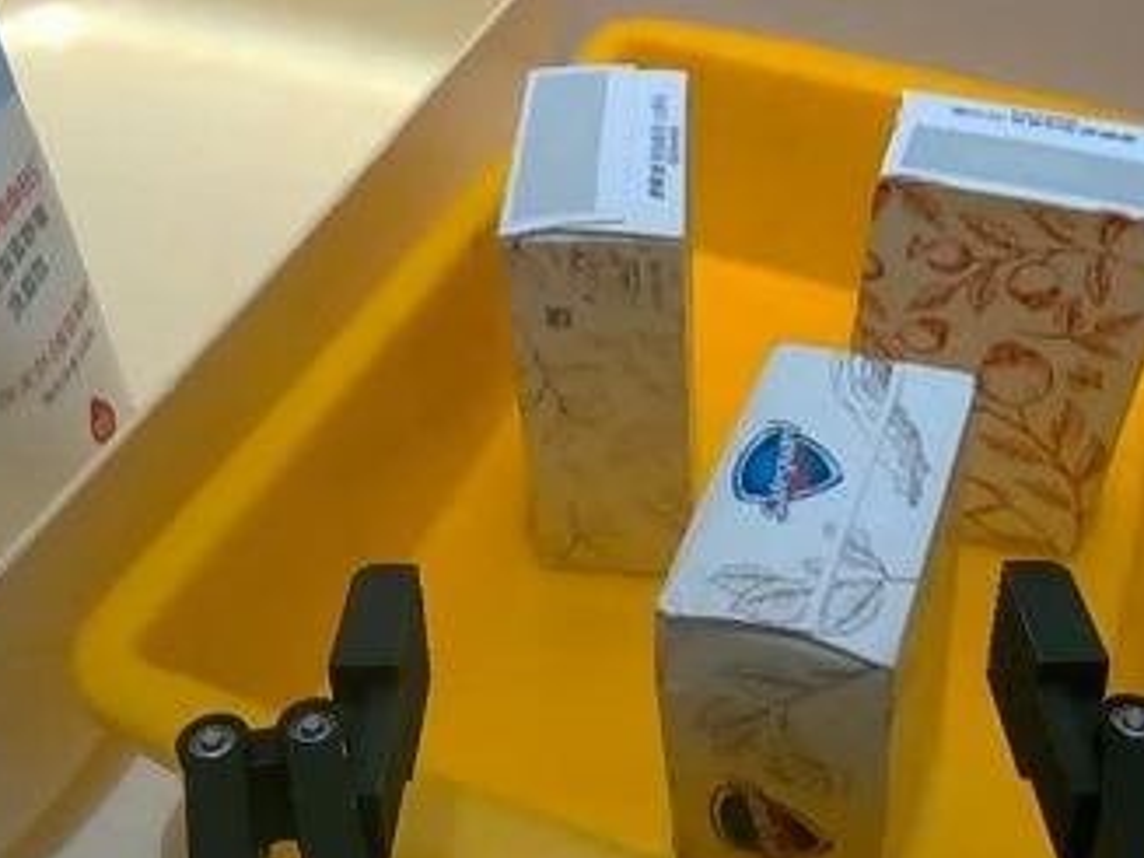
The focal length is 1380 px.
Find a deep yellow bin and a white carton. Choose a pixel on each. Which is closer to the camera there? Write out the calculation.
Deep yellow bin: pixel (386, 457), depth ≈ 29.4 cm
White carton: pixel (596, 190), depth ≈ 26.3 cm
Depths: 26.3 < 29.4
Closer to the camera: white carton
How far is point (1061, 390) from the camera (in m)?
0.294
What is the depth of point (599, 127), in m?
0.281
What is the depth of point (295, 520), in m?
0.263
